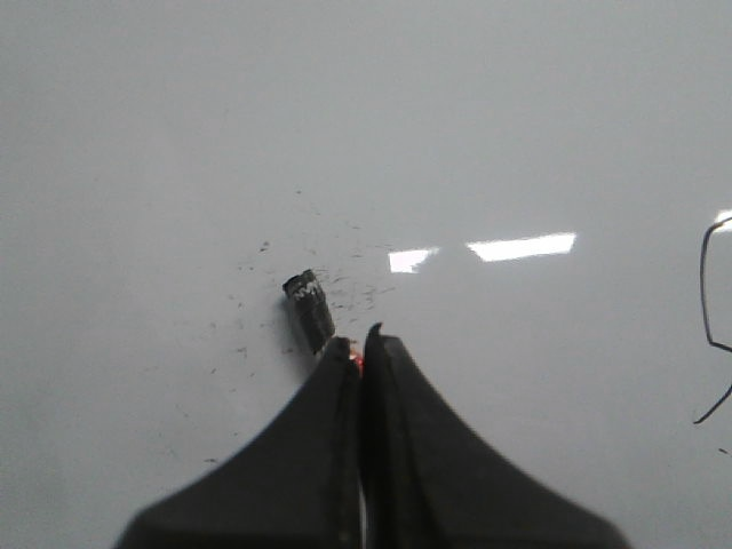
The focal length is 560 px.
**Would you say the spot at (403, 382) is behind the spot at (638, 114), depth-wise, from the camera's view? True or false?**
false

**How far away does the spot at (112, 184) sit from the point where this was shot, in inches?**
14.2 inches

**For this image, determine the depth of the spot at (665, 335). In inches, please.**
13.9 inches

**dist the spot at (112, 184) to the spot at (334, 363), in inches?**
11.8 inches

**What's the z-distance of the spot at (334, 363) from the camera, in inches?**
4.4 inches

